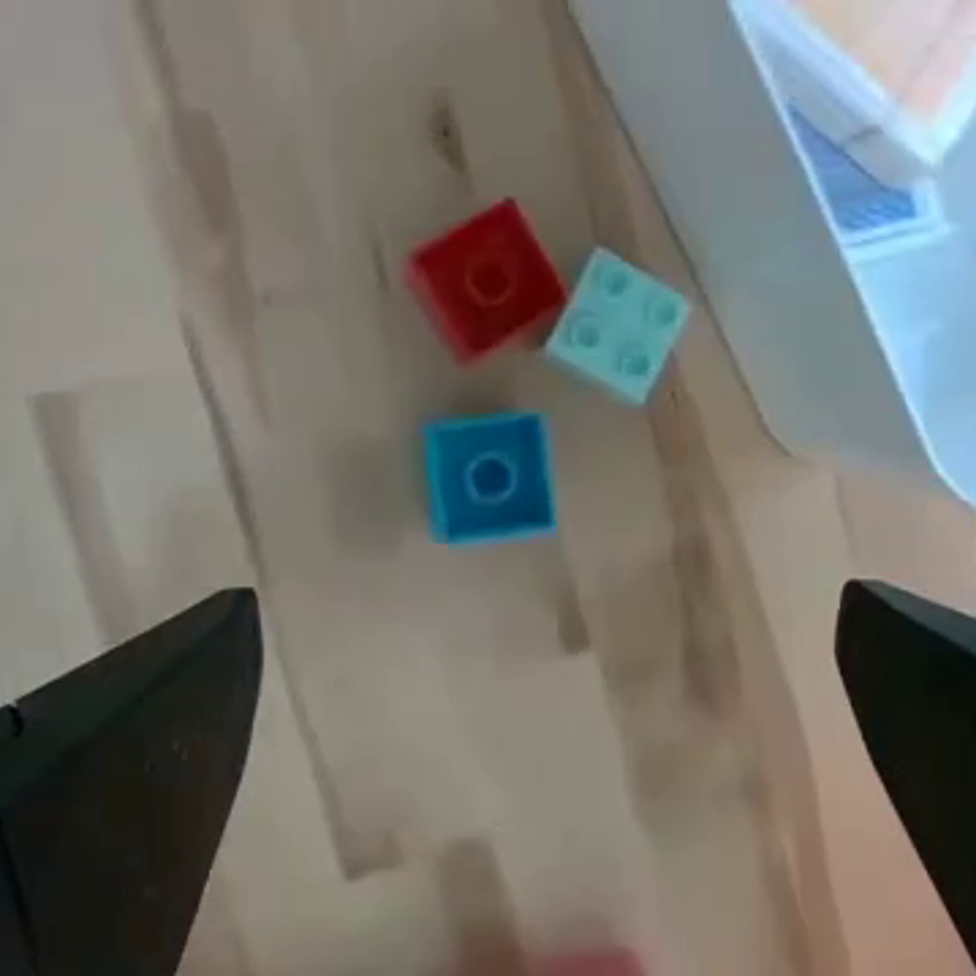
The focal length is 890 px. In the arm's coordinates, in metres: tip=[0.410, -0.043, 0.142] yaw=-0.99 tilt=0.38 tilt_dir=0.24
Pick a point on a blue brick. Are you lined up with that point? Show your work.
Blue brick: at (488, 471)
Where the gripper would land: (456, 550)
Offset right in the image ≈ 0.007 m
Offset up in the image ≈ 0.023 m
Image right, in the arm's axes = (cos(yaw), sin(yaw)) = (cos(-0.99), sin(-0.99)) = (0.549, -0.836)
Image up, in the arm's axes = (-sin(yaw), cos(yaw)) = (0.836, 0.549)
Move = offset right × image right + offset up × image up = 0.007 × (0.549, -0.836) + 0.023 × (0.836, 0.549) = (0.023, 0.007) m
Target = tip + move = (0.410, -0.043) + (0.023, 0.007) = (0.433, -0.036) m
Length of the move = √(0.023² + 0.007²) = 0.024 m
Lined up (within 0.02 m)? 0.024 ≥ 0.02, so no
